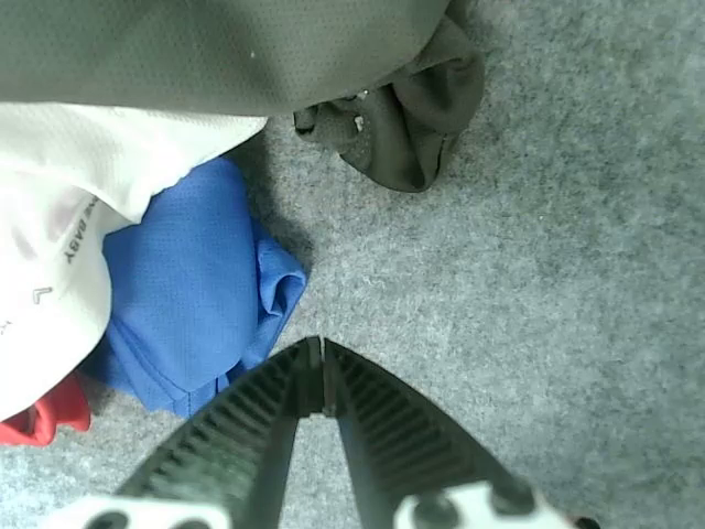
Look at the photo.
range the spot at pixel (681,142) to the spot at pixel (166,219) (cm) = 17
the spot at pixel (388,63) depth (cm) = 12
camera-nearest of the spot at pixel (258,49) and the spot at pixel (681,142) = spot at pixel (258,49)
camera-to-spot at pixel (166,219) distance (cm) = 15
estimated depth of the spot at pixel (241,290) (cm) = 17
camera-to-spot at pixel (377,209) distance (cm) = 18
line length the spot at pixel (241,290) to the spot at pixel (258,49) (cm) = 8
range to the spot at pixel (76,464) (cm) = 22
